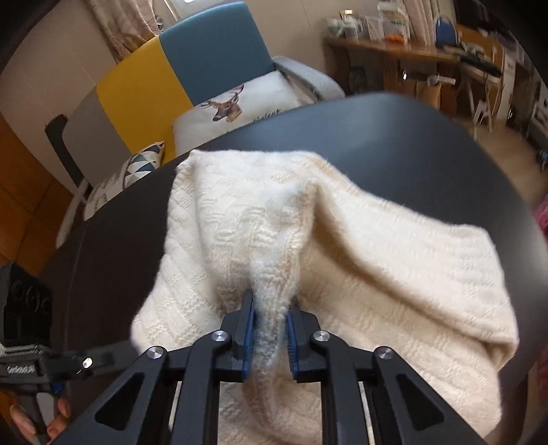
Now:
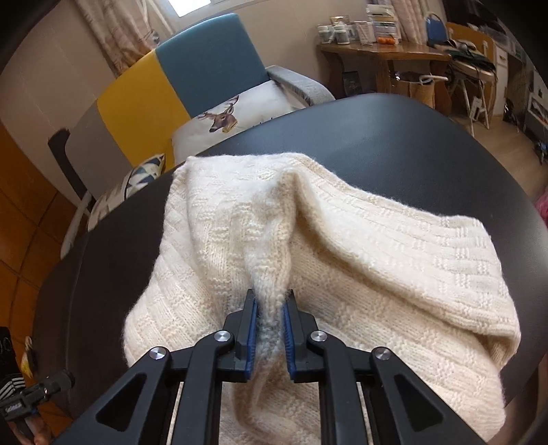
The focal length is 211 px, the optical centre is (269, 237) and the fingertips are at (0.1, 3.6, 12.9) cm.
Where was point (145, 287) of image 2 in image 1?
[151, 289]
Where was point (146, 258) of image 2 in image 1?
[149, 255]
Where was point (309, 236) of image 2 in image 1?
[334, 250]
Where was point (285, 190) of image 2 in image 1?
[306, 201]
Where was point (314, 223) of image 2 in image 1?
[341, 239]
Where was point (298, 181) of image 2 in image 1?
[322, 193]
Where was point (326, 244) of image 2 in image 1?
[354, 259]
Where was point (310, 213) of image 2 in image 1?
[336, 229]
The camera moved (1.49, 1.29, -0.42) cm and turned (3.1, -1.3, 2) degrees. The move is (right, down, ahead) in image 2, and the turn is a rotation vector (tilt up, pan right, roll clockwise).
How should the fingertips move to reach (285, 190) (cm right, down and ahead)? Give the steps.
Same point in image 1: (306, 201)
Lens distortion: small
With the camera's turn undone = (306, 201) rotated by (-3.1, 1.3, -2) degrees = (310, 211)
Parallax in x = 310 - 285 = 25 px
Pixels from centre = 310 - 269 = 41 px
Depth = (focal length · move right - pixels from centre · move ahead) / parallax = (211 · 1.49 - 41 · (-0.42)) / 25 = (314.39 - (-17.22)) / 25 = 331.61 / 25 = 13.3 cm
Right of the camera = (x - centre x) · depth / focal length = (285 - 269) · 13.3 / 211 = 1.0 cm
Down from the camera = (y - centre y) · depth / focal length = (190 - 237) · 13.3 / 211 = -3.0 cm
From the fingertips = (right, down, depth) - fingertips = (1.0, -3.0, 13.3) - (0.1, 3.6, 12.9) = (0.9, -6.6, 0.4) cm
If I closed now, would that point be between the fingertips? no
